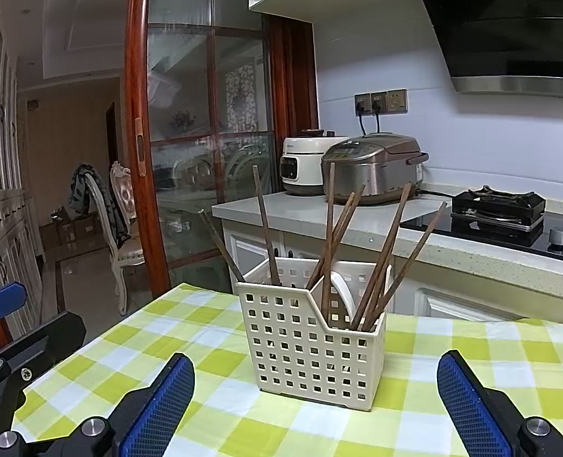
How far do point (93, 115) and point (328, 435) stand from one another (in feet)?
18.942

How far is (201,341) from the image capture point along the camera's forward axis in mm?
510

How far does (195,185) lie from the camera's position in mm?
1403

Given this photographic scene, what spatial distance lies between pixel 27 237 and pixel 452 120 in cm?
341.7

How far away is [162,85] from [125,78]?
16.1 centimetres

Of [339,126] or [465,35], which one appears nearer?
[465,35]

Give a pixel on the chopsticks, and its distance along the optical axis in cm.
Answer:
(333, 240), 37.2 cm

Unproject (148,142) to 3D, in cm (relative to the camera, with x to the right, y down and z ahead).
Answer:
(-51.1, -33.6, 120.7)

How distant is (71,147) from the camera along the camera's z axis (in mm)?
4525

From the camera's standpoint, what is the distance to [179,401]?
9.7 cm

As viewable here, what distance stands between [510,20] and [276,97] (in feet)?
3.615

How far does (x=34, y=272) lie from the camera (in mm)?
2680

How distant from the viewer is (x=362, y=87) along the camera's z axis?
1335 mm

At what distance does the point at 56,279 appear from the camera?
130.85 inches

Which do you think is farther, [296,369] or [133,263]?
[133,263]

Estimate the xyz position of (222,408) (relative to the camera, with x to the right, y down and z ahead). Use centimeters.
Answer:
(-7.4, 20.9, 35.6)

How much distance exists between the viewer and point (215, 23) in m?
1.312
